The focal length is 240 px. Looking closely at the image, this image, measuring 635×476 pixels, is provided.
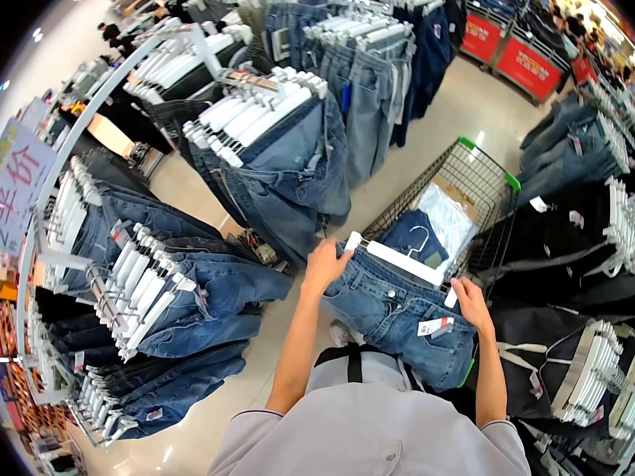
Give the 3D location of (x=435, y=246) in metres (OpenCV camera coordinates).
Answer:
(0.516, 0.033, 0.979)

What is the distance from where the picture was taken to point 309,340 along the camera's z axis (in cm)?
45.1

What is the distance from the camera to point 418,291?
21.20 inches

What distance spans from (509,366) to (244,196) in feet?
3.313

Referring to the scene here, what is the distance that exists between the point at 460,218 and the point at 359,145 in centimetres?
61.0

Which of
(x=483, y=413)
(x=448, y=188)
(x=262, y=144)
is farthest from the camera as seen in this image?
(x=448, y=188)

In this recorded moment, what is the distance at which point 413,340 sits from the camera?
1.649ft

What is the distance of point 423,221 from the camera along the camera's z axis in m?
1.038

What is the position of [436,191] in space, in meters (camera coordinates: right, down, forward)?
(0.577, -0.235, 1.077)

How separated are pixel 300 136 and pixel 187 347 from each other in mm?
779

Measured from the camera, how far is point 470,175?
981mm

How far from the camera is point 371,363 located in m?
0.517

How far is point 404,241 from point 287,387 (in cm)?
82.8

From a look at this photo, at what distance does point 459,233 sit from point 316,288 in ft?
2.956

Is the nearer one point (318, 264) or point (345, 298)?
point (318, 264)

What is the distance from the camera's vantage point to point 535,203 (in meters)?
0.787

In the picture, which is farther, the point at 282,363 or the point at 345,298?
the point at 345,298

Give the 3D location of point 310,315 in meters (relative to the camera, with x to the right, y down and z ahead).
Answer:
(-0.014, 0.152, 0.463)

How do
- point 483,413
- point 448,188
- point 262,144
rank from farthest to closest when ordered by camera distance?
point 448,188, point 262,144, point 483,413

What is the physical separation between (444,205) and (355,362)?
891mm

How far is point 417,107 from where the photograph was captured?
4.877 feet

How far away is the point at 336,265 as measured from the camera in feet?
1.761

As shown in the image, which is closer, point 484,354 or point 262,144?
point 484,354
